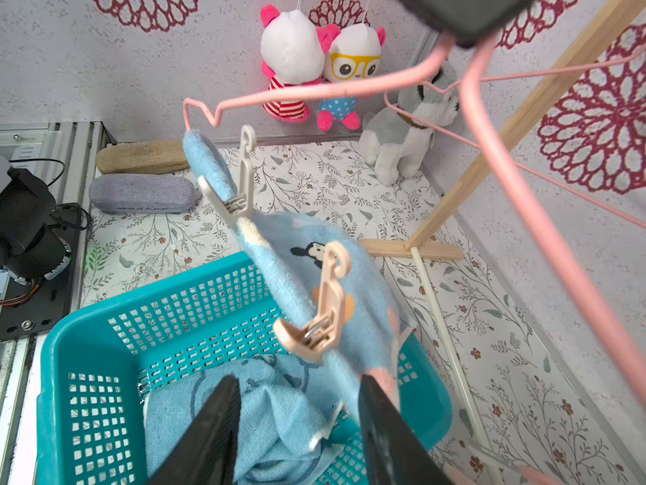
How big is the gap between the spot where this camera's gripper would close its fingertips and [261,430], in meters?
0.241

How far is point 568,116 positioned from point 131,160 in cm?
74.3

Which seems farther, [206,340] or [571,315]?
[571,315]

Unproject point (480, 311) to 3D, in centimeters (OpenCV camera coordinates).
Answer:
(28.1, 11.6, 52.1)

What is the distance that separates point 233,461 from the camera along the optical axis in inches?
3.37

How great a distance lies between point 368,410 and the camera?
8.3 cm

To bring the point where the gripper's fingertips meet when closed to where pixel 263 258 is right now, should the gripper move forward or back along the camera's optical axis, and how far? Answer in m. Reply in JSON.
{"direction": "forward", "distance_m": 0.075}

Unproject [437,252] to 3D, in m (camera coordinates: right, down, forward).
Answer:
(0.222, 0.018, 0.557)

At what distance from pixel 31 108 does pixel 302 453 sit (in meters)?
0.718

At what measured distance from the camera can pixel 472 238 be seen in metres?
0.634

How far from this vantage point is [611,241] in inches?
18.21

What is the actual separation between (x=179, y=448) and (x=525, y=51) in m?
0.698

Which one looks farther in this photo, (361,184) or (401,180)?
(401,180)

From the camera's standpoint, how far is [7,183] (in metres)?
0.248

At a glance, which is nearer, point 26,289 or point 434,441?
point 434,441

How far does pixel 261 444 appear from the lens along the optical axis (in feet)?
0.924

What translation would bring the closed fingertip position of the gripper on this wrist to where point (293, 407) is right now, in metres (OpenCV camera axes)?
(-0.022, 0.107, 0.180)

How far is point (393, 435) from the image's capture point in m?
0.070

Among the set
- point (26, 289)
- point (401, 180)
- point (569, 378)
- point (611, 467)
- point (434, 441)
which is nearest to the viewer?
point (434, 441)

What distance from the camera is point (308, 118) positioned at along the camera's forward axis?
2.185ft

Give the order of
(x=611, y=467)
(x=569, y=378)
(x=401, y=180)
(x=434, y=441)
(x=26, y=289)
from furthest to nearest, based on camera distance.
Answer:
(x=401, y=180) > (x=569, y=378) > (x=611, y=467) > (x=26, y=289) > (x=434, y=441)

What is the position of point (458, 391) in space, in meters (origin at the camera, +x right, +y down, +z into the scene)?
(0.200, 0.207, 0.429)

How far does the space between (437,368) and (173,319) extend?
392mm

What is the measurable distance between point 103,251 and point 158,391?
0.229 metres

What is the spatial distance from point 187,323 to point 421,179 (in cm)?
59.3

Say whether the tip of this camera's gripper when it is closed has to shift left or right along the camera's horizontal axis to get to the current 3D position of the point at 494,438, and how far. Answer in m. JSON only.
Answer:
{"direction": "right", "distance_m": 0.246}

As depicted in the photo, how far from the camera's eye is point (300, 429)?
10.35 inches
